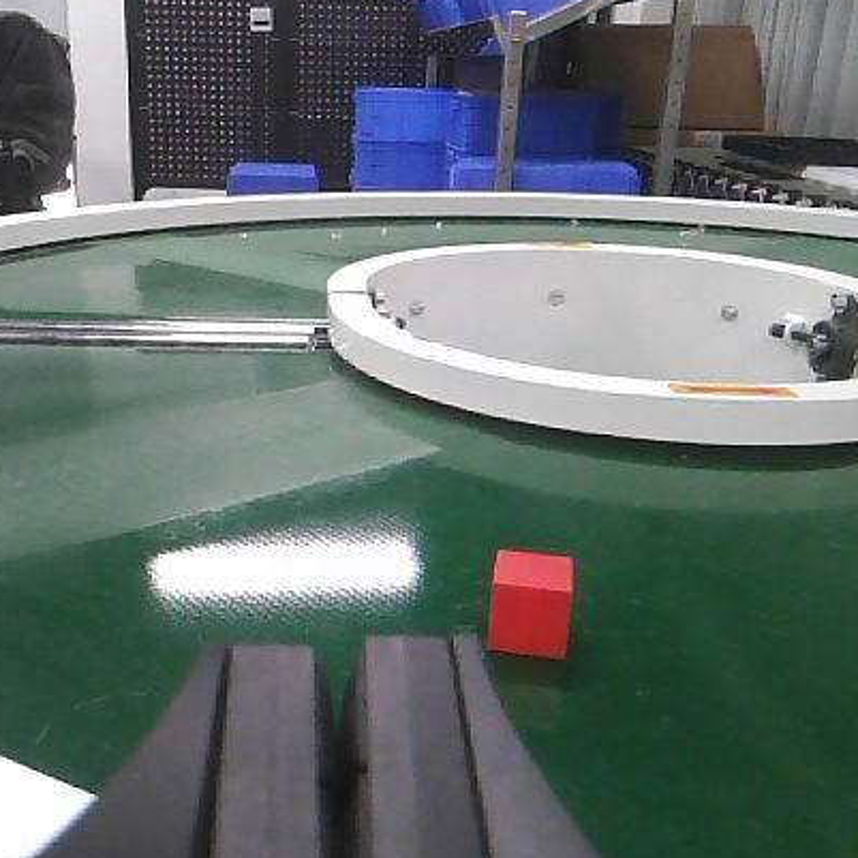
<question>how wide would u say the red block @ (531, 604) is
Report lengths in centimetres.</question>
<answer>3.6 centimetres</answer>
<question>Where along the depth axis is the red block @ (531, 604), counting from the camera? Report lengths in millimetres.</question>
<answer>468 millimetres</answer>
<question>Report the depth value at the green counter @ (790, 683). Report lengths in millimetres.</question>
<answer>461 millimetres</answer>
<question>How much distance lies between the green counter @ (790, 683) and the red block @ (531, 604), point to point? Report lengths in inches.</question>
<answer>4.5 inches</answer>
